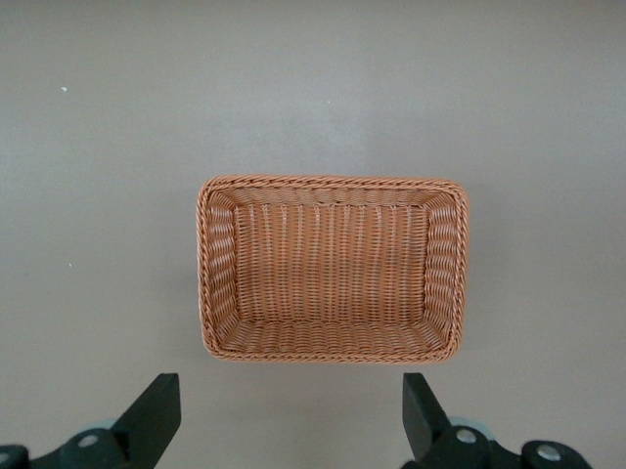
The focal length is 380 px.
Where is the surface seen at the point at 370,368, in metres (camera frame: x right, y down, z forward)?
(0.081, 0.196, 0.569)

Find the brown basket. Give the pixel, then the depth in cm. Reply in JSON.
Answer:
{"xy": [332, 186], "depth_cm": 47.1}

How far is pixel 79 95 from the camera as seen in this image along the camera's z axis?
1.680ft

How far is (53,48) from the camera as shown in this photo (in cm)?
50.3

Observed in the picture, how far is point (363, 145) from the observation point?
0.525 meters

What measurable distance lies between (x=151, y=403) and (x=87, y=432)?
22 mm

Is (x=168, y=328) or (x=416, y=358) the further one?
(x=168, y=328)

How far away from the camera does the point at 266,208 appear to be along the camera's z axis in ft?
1.743

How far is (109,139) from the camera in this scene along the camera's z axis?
52.1cm

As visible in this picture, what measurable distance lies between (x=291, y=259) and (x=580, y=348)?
457 mm

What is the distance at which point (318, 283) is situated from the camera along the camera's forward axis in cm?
54.7

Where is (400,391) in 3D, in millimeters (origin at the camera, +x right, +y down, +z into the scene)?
(128, 232, 574)

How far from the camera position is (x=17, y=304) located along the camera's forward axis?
0.552 m

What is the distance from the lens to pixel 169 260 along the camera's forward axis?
0.545 metres

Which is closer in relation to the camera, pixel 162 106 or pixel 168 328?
pixel 162 106

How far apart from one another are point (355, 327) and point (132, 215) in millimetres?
357

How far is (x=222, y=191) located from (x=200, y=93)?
0.485ft
